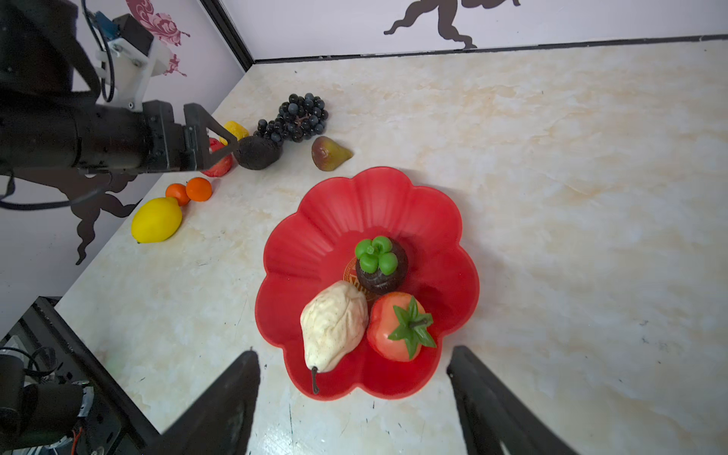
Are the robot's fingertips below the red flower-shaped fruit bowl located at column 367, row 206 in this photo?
Yes.
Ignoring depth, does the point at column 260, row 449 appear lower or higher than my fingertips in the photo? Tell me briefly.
The point at column 260, row 449 is lower in the photo.
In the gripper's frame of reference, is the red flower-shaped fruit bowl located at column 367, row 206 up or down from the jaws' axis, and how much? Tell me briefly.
Shift 0.057 metres down.
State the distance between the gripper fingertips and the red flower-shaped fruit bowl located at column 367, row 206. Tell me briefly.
roughly 0.274 metres
